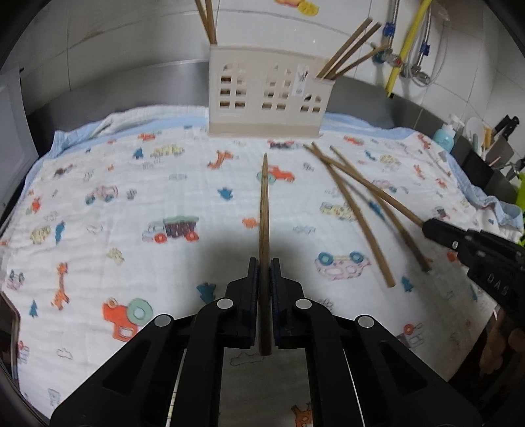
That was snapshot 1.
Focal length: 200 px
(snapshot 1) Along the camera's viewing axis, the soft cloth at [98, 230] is 15.3 cm out.
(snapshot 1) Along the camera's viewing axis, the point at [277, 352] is 11.3 cm out.
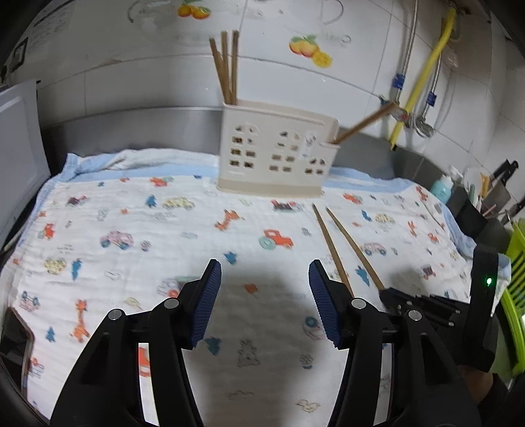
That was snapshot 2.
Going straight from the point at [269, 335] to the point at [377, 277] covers 17.2 cm.
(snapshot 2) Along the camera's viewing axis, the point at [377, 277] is 24.2 cm out.
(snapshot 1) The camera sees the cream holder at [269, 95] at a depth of 25.5 cm.
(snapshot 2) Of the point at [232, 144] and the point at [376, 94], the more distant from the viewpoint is the point at [376, 94].
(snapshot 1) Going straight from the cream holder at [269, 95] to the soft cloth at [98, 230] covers 27.4 cm.
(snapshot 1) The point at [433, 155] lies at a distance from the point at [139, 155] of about 65.8 cm.
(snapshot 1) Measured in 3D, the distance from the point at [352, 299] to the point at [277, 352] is 7.3 cm.
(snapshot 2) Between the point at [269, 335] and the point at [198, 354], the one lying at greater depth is the point at [269, 335].
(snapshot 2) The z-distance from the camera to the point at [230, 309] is 18.3 cm.
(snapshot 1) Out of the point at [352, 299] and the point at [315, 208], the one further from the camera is the point at [315, 208].
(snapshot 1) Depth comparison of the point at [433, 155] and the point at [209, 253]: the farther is the point at [433, 155].
